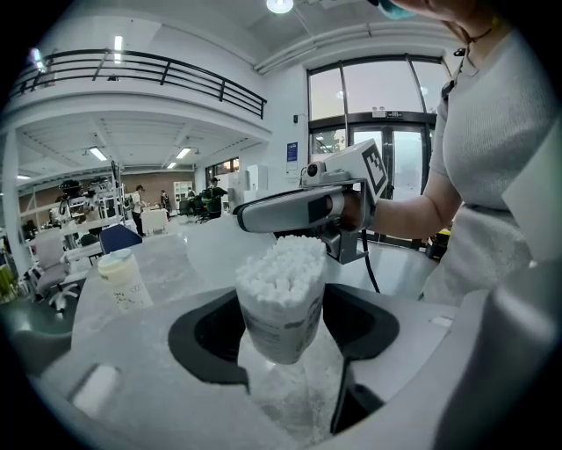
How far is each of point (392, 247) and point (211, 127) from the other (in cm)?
451.9

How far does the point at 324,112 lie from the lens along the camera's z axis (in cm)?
250.9

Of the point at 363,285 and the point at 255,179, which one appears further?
the point at 255,179

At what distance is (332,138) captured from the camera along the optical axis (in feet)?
8.570

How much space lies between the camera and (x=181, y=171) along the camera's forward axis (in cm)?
446.9

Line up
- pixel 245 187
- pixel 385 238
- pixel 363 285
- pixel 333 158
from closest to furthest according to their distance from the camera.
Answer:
pixel 333 158
pixel 363 285
pixel 385 238
pixel 245 187

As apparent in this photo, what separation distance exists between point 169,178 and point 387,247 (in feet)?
23.915

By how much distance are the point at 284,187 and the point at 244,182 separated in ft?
3.662

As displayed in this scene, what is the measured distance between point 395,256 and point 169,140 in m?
5.883

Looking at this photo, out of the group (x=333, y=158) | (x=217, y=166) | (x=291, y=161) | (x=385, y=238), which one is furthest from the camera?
(x=217, y=166)

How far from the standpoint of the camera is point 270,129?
304.6cm

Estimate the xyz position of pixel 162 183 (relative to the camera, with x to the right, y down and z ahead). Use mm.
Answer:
(-4670, -1489, 4021)

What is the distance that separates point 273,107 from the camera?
2.874m

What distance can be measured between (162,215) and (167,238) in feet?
13.005

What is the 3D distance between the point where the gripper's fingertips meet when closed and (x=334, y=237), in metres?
0.094

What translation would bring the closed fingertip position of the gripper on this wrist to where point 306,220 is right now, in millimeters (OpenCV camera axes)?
(14, -55, 11)

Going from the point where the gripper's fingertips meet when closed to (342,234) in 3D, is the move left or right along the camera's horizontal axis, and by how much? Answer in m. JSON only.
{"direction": "right", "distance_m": 0.071}

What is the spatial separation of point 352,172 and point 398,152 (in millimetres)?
3064

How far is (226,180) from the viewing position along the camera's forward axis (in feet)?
13.194

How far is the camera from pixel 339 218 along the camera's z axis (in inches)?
6.56

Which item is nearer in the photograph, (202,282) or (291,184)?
(202,282)

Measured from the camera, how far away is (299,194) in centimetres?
11.8

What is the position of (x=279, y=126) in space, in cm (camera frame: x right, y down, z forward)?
(-8.8, -239.4, 291.8)

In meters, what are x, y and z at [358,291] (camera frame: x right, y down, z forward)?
(0.042, 0.039, 0.063)

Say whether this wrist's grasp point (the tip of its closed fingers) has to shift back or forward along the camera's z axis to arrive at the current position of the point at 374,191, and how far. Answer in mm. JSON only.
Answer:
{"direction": "forward", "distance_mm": 42}

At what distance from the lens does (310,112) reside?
2658 mm

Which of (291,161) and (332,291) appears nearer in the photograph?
(332,291)
